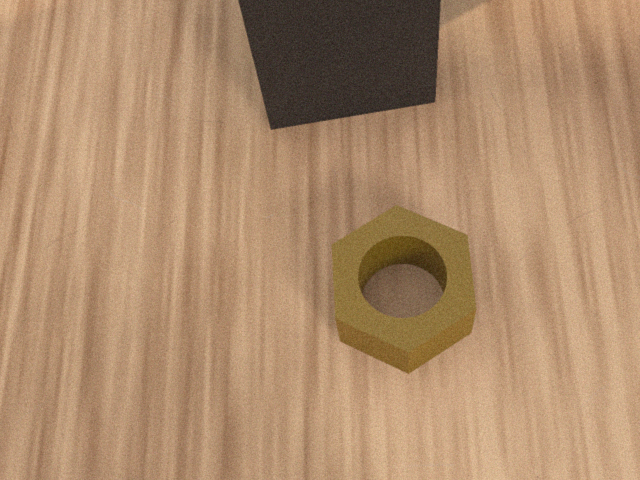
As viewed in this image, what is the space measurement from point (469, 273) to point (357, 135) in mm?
69

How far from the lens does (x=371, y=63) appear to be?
27.9 cm

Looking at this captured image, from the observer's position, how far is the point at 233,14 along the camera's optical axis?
326 mm

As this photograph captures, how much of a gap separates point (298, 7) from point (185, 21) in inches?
3.44

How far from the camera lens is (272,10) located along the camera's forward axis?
250 millimetres

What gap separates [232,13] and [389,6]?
88 mm

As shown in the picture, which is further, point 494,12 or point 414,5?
point 494,12

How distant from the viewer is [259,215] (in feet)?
0.958

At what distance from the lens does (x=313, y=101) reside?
0.959 feet

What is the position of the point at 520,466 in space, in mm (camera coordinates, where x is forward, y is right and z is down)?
(253, 55, 62)

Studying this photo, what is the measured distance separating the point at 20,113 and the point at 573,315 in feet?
0.633

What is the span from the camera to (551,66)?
30.6 centimetres

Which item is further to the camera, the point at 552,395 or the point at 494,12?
the point at 494,12

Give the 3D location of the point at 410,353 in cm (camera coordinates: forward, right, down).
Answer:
(25.0, 2.4, 3.1)

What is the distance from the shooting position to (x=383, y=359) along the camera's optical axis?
0.266 m

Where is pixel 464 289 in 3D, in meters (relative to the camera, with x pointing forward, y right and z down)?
(0.254, 0.040, 0.014)

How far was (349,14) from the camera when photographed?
0.256 metres

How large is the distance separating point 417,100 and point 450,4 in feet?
0.141

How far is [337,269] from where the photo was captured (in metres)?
0.260

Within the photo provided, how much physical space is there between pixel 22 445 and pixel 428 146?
0.153 m
